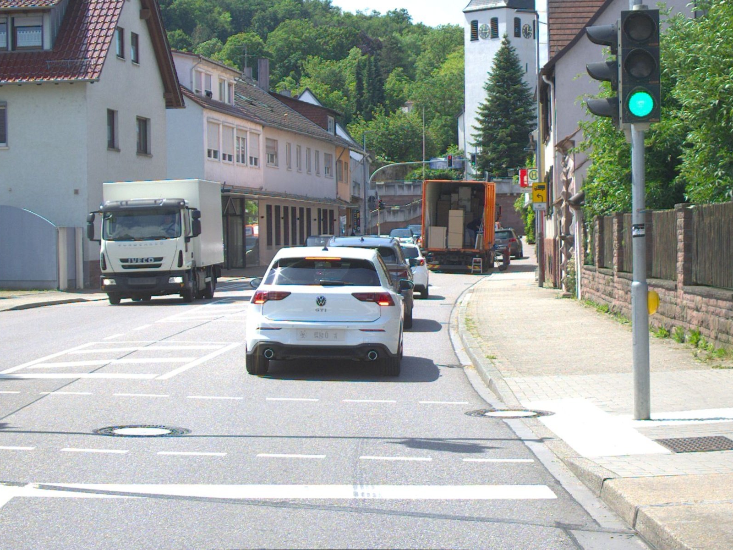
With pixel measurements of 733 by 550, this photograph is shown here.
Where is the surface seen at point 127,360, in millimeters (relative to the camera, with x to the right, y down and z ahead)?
(-2898, 1034, 18956)

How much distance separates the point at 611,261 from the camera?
31.8 meters

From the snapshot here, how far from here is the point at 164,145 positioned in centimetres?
5811

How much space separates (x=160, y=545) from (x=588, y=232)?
31.9 metres

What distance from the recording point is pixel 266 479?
9.95 m

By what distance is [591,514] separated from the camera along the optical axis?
8.85m

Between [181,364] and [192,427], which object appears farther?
[181,364]

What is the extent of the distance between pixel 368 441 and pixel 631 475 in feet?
9.08

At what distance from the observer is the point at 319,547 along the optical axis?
7.84 metres

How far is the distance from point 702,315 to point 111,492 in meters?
12.1

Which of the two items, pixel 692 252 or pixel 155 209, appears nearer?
pixel 692 252

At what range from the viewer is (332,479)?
32.8 feet

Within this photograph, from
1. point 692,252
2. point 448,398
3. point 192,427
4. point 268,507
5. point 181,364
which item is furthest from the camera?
point 692,252

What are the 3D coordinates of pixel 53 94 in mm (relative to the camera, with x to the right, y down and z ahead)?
(-10266, -5901, 51355)

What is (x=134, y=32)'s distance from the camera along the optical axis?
2166 inches

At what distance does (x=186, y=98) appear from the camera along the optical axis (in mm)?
60089

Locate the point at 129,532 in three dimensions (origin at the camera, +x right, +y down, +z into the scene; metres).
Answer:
(-1.23, 1.33, 8.12)

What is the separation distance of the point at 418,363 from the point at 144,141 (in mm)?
37472

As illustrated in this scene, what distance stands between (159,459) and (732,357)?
345 inches

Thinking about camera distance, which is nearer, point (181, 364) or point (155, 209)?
point (181, 364)

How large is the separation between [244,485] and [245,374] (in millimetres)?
7601

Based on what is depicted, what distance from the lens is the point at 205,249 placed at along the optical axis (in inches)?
1548

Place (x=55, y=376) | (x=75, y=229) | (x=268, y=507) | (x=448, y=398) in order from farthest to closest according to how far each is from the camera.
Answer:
(x=75, y=229) > (x=55, y=376) > (x=448, y=398) > (x=268, y=507)
